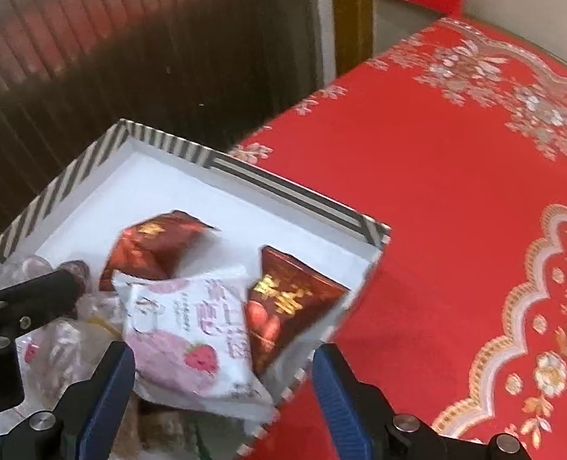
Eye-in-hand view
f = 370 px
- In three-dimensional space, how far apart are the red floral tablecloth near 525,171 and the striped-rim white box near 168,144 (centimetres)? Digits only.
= 28.5
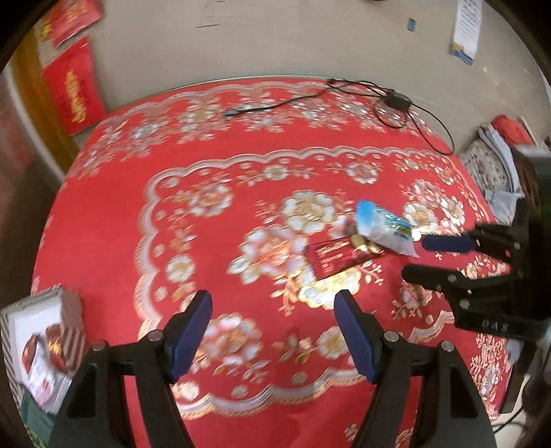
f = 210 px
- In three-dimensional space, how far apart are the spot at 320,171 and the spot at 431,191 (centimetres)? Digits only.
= 18.7
